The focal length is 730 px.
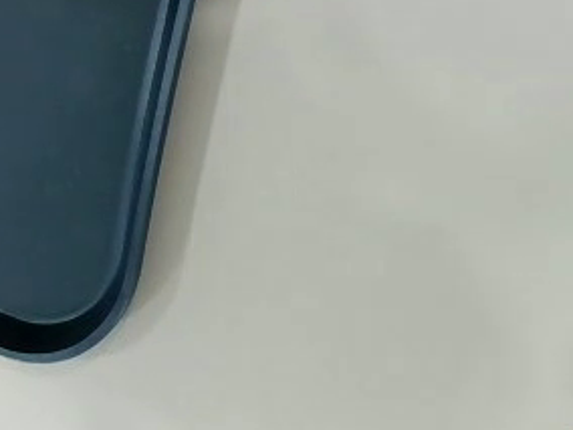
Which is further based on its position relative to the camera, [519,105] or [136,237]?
[136,237]

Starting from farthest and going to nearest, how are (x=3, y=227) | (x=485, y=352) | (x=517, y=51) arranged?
(x=3, y=227) → (x=485, y=352) → (x=517, y=51)

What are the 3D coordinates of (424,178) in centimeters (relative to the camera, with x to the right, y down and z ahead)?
(5.0, -1.3, 26.2)

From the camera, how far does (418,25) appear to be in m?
0.253

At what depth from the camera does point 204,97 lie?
0.277 m

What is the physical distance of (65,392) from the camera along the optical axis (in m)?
0.317

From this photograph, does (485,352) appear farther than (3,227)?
No

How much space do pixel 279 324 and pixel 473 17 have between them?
0.138 meters

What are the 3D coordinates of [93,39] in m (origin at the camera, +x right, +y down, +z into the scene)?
(-0.077, -0.070, 0.280)

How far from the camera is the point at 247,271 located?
285mm

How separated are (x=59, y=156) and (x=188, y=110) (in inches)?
2.35

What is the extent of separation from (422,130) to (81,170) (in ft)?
0.449

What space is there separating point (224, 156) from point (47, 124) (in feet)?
0.257

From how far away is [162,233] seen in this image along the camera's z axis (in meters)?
0.291

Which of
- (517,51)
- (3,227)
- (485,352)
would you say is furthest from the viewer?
(3,227)

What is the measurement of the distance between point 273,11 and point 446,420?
17.2 centimetres

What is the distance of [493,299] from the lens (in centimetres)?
26.4

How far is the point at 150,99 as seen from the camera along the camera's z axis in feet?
0.914

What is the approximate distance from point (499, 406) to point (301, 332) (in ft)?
0.274

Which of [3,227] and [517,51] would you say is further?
[3,227]

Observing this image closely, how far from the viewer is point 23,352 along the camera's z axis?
0.300 meters

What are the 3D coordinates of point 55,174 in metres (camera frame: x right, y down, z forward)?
(-0.096, -0.017, 0.295)

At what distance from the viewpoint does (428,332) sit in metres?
0.272
